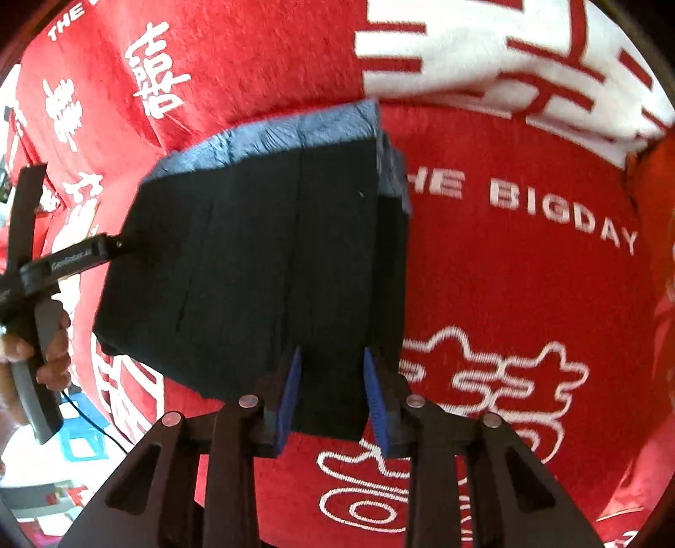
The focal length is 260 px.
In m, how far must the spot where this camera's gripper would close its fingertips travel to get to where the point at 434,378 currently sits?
0.075

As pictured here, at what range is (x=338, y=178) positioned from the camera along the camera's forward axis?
12.8 centimetres

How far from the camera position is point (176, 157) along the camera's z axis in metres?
0.190

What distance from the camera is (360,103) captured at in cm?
12.1

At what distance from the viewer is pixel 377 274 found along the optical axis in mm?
129

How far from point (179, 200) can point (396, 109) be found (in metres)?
0.232

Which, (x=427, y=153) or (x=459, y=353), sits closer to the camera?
(x=459, y=353)

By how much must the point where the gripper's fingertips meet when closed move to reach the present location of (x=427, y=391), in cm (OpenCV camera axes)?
(6.2, 3.3, 2.2)

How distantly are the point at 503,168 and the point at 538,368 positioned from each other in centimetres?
16.9

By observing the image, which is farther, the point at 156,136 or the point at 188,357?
the point at 156,136

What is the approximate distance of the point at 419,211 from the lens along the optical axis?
0.612 ft

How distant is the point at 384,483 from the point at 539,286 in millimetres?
182

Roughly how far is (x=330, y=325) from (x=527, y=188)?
205 millimetres

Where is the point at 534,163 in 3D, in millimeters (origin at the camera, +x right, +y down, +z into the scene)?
(193, -116, 167)

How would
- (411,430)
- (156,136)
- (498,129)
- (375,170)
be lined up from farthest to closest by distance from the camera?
(156,136), (498,129), (375,170), (411,430)

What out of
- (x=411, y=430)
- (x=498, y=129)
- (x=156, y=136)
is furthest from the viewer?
(x=156, y=136)

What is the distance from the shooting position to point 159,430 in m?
0.057

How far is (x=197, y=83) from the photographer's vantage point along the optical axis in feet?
0.617

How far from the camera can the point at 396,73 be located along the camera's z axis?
0.531ft

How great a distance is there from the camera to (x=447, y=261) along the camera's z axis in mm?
170

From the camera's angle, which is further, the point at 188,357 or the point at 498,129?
the point at 498,129

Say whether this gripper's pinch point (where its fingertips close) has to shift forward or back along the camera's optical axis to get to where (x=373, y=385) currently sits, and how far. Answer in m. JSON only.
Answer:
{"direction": "back", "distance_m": 0.040}

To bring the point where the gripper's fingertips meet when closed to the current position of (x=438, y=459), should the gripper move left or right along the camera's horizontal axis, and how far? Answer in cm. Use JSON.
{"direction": "right", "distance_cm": 2.6}

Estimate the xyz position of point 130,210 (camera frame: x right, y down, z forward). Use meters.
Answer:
(-0.206, -0.077, 0.198)

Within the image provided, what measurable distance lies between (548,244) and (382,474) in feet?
0.704

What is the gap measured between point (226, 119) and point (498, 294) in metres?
0.352

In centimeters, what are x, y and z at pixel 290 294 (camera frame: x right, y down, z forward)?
(-2.0, 0.4, 12.4)
